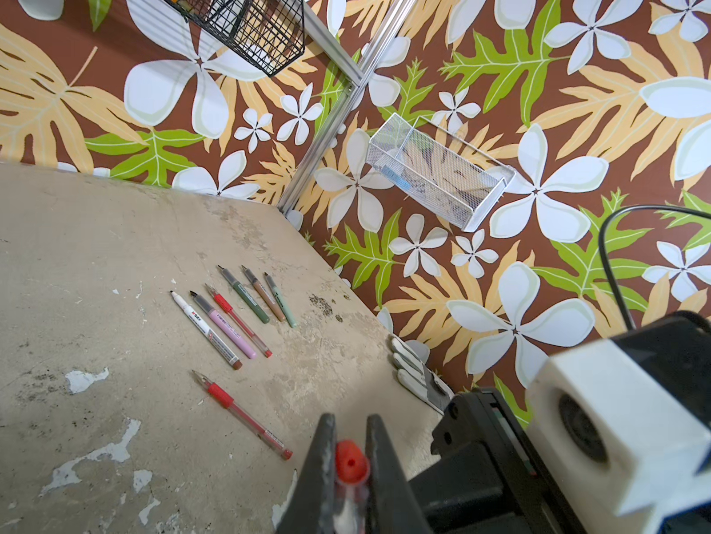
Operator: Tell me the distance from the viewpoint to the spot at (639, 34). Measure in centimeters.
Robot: about 53.5 cm
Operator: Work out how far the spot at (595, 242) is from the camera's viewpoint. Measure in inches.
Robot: about 22.9 in
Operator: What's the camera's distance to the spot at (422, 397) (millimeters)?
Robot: about 577 mm
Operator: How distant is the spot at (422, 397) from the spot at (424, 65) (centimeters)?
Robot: about 69.5 cm
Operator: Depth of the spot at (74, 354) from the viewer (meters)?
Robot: about 0.267 m
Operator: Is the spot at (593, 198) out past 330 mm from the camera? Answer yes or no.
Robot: yes
